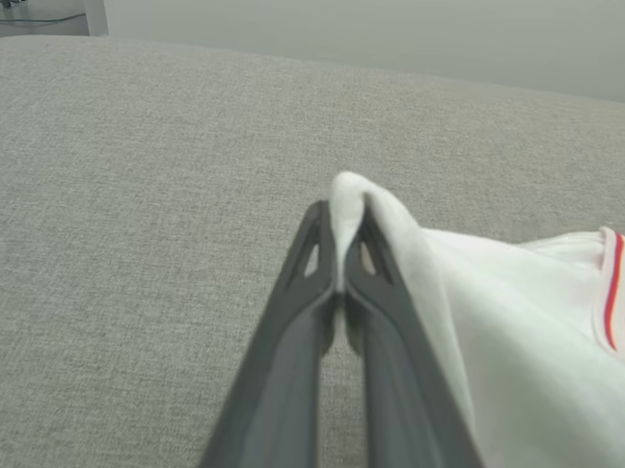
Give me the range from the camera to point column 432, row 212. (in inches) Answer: 10.2
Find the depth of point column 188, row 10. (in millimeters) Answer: 621
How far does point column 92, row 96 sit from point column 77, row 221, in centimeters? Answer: 12.8
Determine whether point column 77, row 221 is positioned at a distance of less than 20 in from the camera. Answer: Yep.
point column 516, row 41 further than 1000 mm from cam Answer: Nope.
